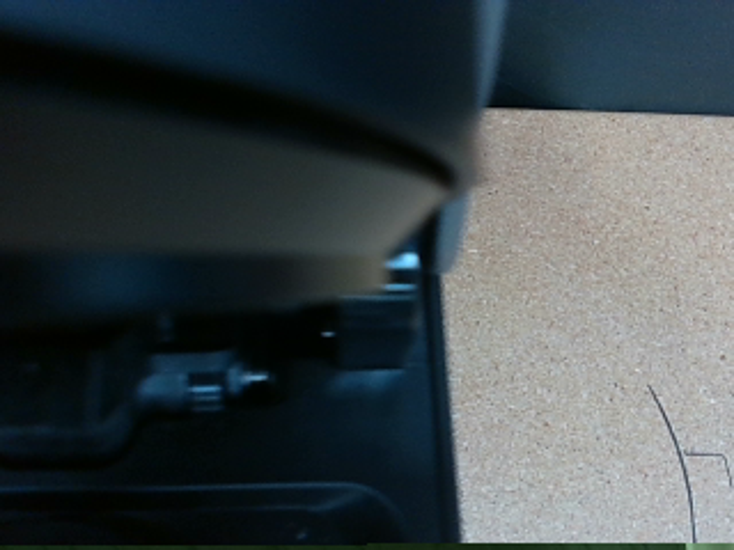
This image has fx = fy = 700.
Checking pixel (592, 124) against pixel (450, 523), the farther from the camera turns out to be pixel (592, 124).
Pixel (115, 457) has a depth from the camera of ten centimetres.
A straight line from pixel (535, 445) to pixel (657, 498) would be seven centimetres long.
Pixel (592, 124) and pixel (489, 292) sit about fifteen centimetres from each other.
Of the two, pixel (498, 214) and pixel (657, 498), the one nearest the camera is pixel (657, 498).
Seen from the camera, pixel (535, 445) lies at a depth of thirty-eight centimetres.
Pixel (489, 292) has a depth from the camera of forty-two centimetres.
